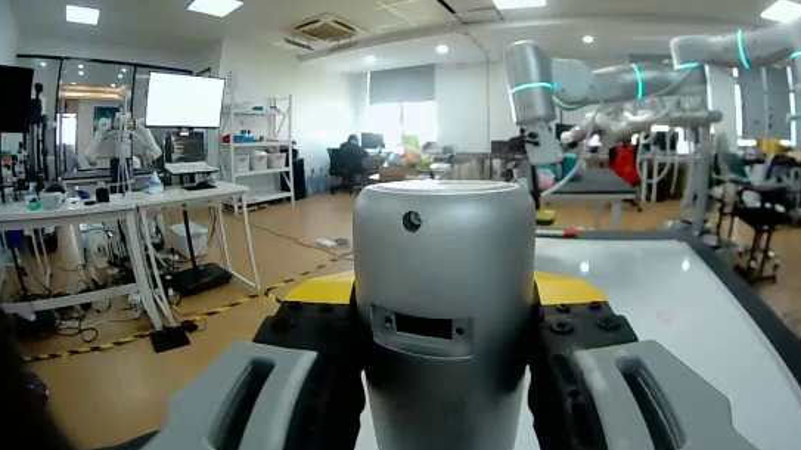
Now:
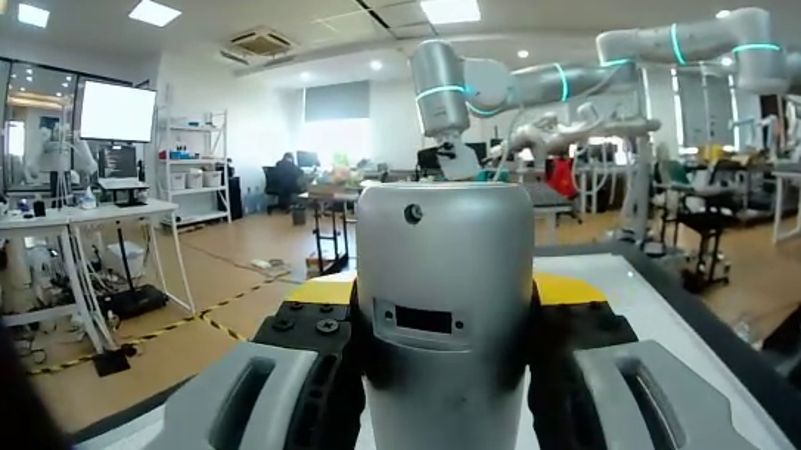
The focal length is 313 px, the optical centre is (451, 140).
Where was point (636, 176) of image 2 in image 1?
[697, 166]
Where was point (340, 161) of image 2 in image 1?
[411, 143]
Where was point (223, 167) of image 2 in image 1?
[288, 149]
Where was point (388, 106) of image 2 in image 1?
[454, 89]
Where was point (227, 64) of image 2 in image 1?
[291, 50]
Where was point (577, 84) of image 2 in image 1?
[651, 84]
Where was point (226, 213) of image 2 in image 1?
[289, 193]
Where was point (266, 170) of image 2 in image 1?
[330, 152]
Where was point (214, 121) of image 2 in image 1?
[278, 105]
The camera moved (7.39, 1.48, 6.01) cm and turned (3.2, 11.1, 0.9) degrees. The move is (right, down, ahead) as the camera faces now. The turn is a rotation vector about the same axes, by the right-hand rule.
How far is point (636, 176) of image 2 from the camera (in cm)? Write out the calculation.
Match in image 1: (697, 166)
Lens distortion: too large to triangulate
Estimated depth: about 203.9 cm
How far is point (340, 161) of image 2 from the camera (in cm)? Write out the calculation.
Match in image 1: (411, 143)
Lens distortion: small
With the camera's turn undone = (411, 143) rotated by (-3.2, -11.1, -0.9) degrees = (347, 162)
Parallax in x = 347 - 340 = 7 px, too small to triangulate
Estimated depth: about 243.5 cm
